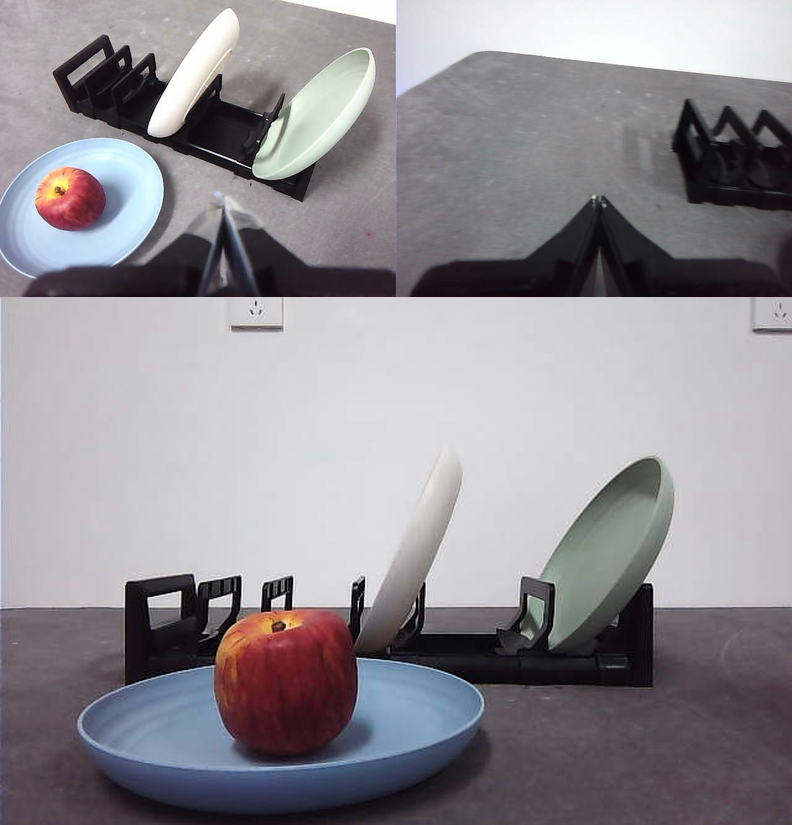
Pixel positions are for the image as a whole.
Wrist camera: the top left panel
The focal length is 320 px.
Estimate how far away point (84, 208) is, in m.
0.36
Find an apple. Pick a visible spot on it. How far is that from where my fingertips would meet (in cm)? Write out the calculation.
Where the fingertips would meet: pixel (223, 204), depth ≈ 13.4 cm
Apple: pixel (69, 197), depth ≈ 35.2 cm
Forward = object depth − fingertip depth = 35.2 − 13.4 = 21.8 cm
Right of the fingertips ≈ -16.8 cm
Down from the fingertips ≈ 3.5 cm
Straight-line distance = √(forward² + right² + down²) = √(21.8² + (-16.8)² + 3.5²) = 27.7 cm
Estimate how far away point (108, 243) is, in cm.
38.1
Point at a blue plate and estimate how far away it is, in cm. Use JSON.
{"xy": [126, 187], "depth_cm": 43.3}
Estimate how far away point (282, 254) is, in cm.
8.5
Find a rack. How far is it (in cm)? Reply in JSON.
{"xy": [218, 132], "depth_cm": 50.1}
